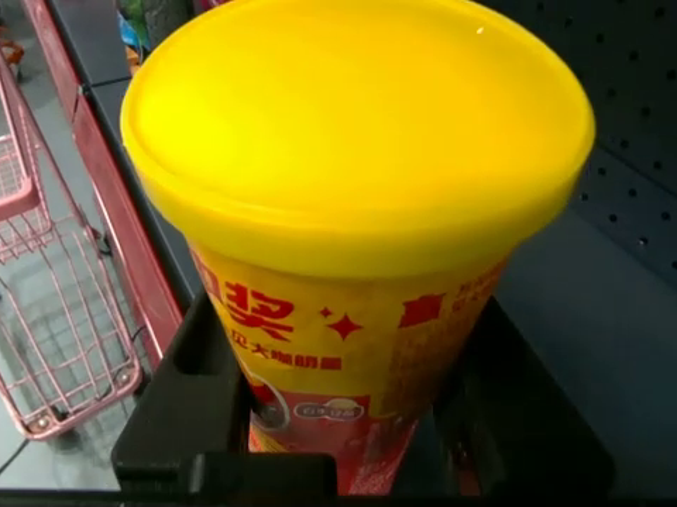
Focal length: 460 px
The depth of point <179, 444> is 3 inches.
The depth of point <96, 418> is 43 inches.
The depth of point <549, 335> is 12 inches.
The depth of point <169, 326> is 11 inches.
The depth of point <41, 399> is 42 inches.
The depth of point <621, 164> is 13 inches.
